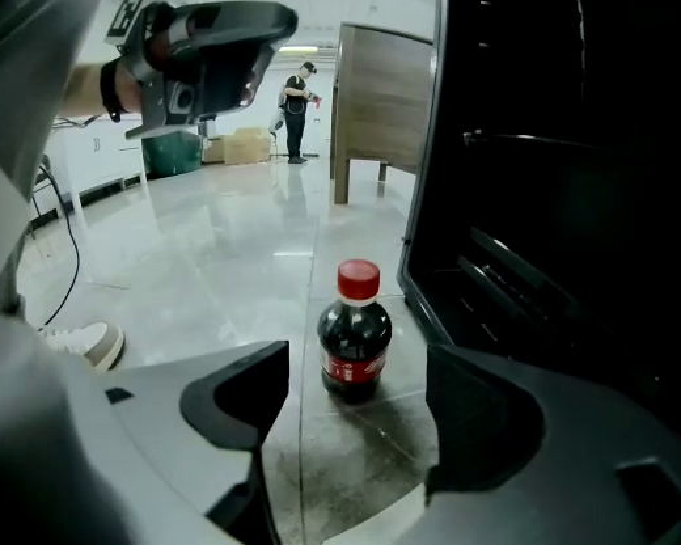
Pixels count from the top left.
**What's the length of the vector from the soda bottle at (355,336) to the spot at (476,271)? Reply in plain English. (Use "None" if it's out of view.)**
They're about 6.6 inches apart.

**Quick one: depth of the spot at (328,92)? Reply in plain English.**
About 167.1 inches.

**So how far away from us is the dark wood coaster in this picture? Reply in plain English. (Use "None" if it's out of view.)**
None

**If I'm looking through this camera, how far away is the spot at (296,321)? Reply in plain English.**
Depth: 11.9 inches.

